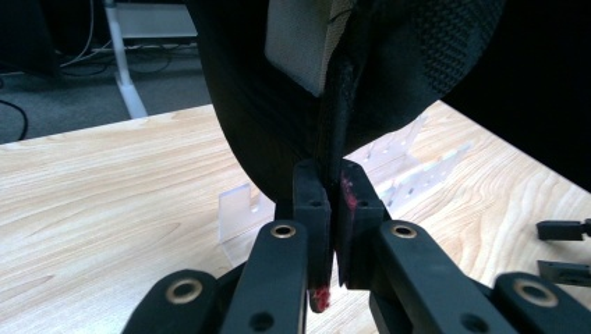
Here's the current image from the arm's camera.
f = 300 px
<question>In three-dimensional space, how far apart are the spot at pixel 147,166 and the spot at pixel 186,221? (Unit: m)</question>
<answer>0.088 m</answer>
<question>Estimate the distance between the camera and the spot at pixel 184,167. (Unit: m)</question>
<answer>The camera is 0.338 m from the spot at pixel 184,167.</answer>
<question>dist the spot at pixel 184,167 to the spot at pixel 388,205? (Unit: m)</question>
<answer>About 0.224 m, straight-line.</answer>
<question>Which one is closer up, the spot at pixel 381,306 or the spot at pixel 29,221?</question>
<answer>That would be the spot at pixel 381,306.</answer>
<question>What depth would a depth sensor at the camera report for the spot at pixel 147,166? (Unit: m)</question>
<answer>Roughly 0.328 m from the viewpoint.</answer>
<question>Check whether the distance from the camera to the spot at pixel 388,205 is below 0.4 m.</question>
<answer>Yes</answer>
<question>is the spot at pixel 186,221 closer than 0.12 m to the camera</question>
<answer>No</answer>
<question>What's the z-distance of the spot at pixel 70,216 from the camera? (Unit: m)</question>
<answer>Around 0.270 m.</answer>
